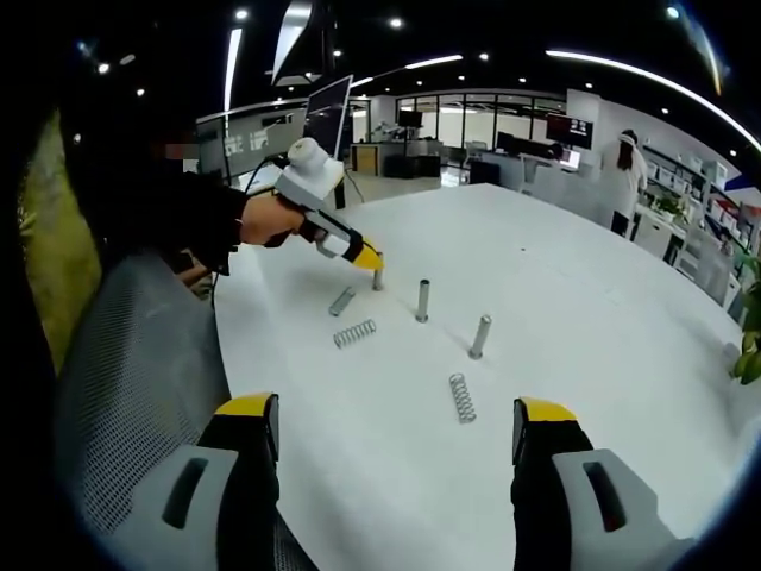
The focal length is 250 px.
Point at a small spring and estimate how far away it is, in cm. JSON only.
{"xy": [352, 333], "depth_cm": 30.9}
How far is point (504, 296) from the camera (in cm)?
36.8
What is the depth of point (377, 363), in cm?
27.1
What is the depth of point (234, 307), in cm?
35.1
